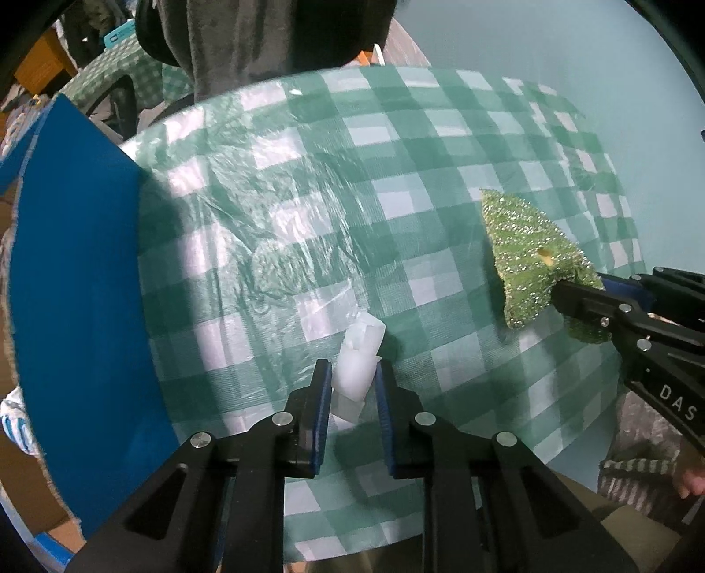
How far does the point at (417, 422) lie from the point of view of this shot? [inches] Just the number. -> 3.1
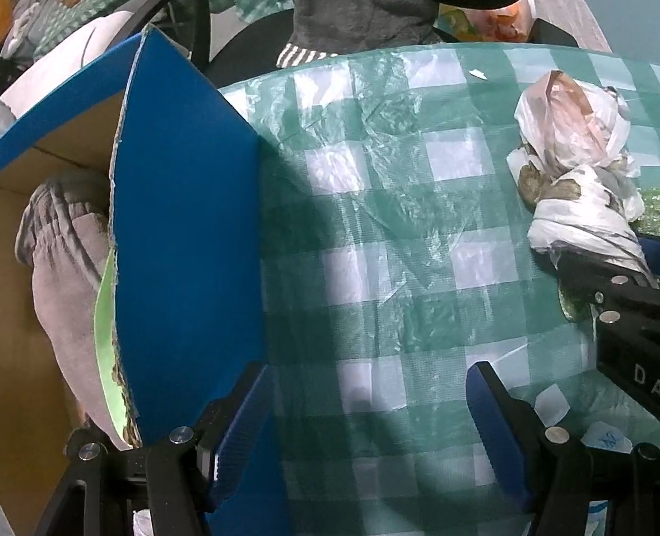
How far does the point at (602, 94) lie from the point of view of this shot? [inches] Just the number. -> 4.8
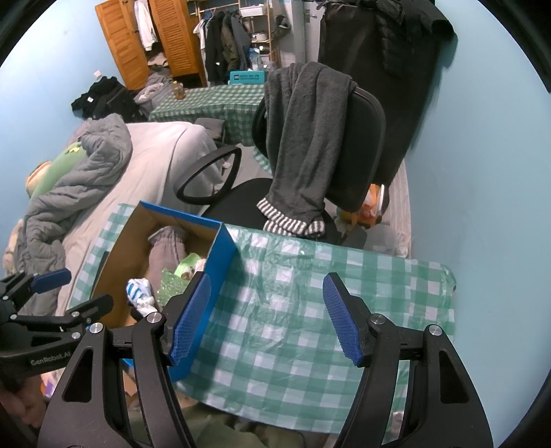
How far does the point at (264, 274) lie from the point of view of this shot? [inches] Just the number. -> 16.9
